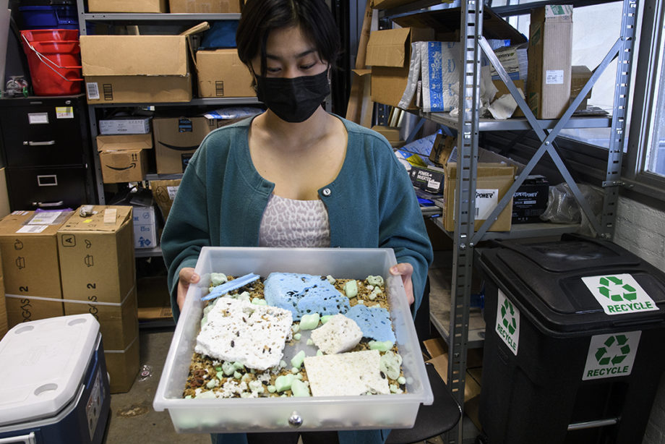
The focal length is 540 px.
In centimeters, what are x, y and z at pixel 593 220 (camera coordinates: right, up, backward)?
(94, 1, -192)

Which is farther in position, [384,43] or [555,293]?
[384,43]

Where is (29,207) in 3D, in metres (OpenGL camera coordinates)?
(-1.58, 0.07, -2.86)

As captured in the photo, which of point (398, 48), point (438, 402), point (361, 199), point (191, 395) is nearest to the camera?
point (191, 395)

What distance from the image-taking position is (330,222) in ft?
3.94

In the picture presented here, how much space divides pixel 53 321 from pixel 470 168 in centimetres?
181

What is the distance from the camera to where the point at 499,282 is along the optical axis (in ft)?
5.60

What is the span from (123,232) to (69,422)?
0.97m

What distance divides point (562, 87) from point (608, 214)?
1.64 feet

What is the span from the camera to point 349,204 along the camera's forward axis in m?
1.20

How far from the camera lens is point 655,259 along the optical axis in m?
1.76

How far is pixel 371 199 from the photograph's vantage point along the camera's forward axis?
1236 millimetres

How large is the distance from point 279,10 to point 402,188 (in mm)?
483

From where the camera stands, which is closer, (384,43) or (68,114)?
(384,43)

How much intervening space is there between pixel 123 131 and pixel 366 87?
4.35 feet

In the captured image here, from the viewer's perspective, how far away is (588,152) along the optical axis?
211 centimetres

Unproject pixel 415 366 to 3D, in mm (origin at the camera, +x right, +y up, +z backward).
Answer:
(133, -232, -867)

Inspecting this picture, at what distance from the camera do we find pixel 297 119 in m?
1.23

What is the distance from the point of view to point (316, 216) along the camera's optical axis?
1216mm

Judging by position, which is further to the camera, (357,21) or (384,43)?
(357,21)

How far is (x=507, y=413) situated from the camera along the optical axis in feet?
5.79

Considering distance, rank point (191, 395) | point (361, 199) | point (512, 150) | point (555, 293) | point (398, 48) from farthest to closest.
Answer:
point (512, 150), point (398, 48), point (555, 293), point (361, 199), point (191, 395)

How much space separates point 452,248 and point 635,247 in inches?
45.6
